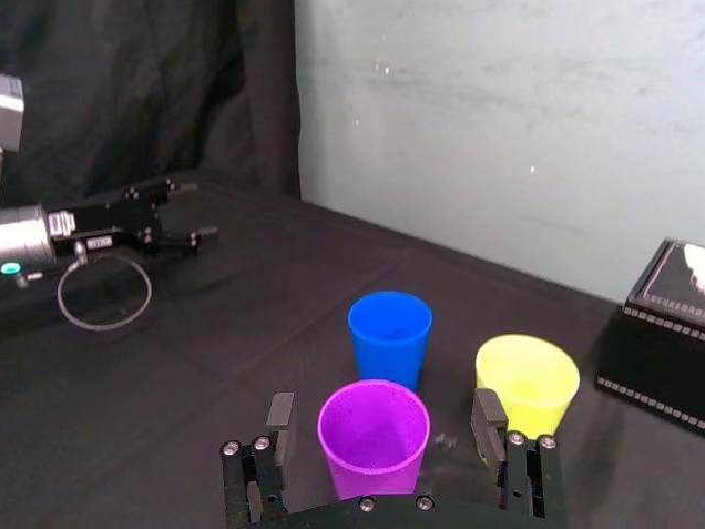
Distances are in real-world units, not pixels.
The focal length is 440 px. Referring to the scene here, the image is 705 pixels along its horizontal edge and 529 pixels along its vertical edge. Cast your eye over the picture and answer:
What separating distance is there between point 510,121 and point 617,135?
0.545ft

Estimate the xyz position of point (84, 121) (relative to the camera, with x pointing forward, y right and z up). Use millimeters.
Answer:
(759, -465, 248)

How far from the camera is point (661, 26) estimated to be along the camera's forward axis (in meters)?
0.552

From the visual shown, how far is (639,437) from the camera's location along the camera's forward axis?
32.4cm

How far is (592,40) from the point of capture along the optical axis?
23.91 inches

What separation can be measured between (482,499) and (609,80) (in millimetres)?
597

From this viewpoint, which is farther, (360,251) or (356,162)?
(356,162)

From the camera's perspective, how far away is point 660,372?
323 mm

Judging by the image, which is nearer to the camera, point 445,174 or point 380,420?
point 380,420

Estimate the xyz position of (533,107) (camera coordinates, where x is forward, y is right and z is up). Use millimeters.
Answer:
(696, 290, 252)

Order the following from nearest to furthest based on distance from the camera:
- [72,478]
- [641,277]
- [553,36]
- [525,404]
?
[525,404] → [72,478] → [641,277] → [553,36]

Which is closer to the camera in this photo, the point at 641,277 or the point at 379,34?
the point at 641,277

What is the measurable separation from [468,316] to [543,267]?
1.313ft

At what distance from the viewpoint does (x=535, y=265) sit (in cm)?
79.9

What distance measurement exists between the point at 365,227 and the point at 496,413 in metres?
0.509

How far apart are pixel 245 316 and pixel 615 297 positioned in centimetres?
60.8

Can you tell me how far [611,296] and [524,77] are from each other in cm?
38.8

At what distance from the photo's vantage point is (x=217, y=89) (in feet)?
2.920

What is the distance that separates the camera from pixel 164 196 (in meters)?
0.490

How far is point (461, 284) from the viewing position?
0.514m

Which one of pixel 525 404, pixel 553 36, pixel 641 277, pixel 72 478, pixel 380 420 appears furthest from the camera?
pixel 553 36

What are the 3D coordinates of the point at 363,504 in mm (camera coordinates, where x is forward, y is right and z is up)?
(116, 3, -65)

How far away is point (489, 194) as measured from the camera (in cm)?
80.9
